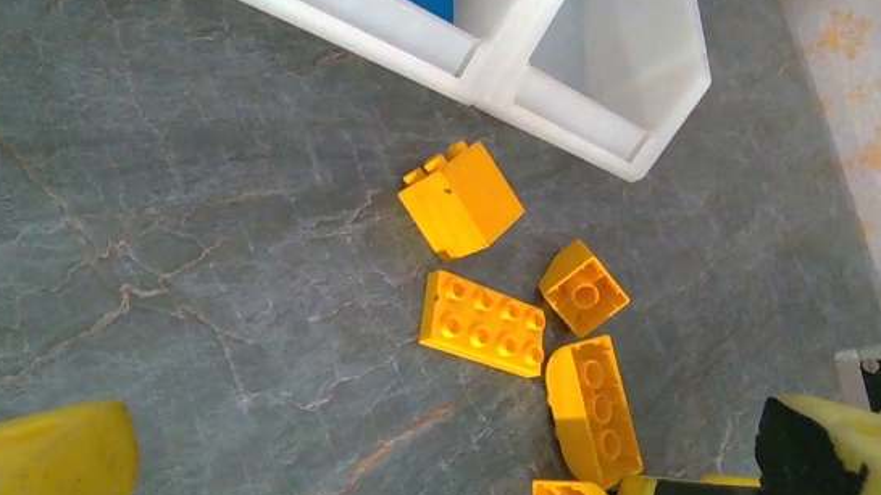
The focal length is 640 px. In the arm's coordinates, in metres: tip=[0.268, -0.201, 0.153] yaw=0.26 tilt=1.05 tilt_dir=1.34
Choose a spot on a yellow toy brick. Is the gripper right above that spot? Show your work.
Yellow toy brick: at (459, 199)
Going straight down, the gripper lands at: (155, 457)
Offset right in the image ~ 0.095 m
Offset up in the image ~ 0.100 m
Image right, in the arm's axes = (cos(yaw), sin(yaw)) = (cos(0.26), sin(0.26)) = (0.966, 0.257)
Image up, in the arm's axes = (-sin(yaw), cos(yaw)) = (-0.257, 0.966)
Move = offset right * image right + offset up * image up = 0.095 * (0.966, 0.257) + 0.100 * (-0.257, 0.966) = (0.066, 0.121) m
Target = tip + move = (0.268, -0.201) + (0.066, 0.121) = (0.334, -0.080) m
Length of the move = sqrt(0.066**2 + 0.121**2) = 0.138 m
Lined up (within 0.02 m)? 0.138 >= 0.02, so no
